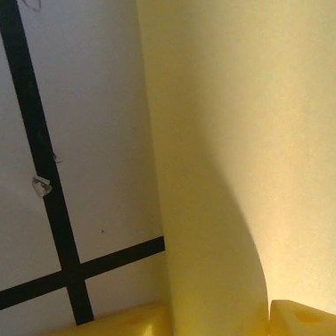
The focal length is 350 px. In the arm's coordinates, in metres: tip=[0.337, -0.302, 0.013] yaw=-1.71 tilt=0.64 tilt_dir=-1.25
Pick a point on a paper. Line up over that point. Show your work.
Paper: pixel (265, 132)
Going straight down, the gripper lands at: (215, 315)
Gap right in the picture ≈ 0.014 m
Gap up in the picture ≈ 0.047 m
Picture right, in the arm's axes = (cos(yaw), sin(yaw)) = (cos(-1.71), sin(-1.71)) = (-0.139, -0.990)
Picture up, in the arm's axes = (-sin(yaw), cos(yaw)) = (0.990, -0.139)
Move = gap right * picture right + gap up * picture up = 0.014 * (-0.139, -0.990) + 0.047 * (0.990, -0.139) = (0.045, -0.020) m
New position = tip + move = (0.337, -0.302) + (0.045, -0.020) = (0.382, -0.322) m
Distance to move = sqrt(0.045^2 + (-0.020)^2) = 0.049 m
Lined up already (within 0.02 m)? 0.049 >= 0.02, so no
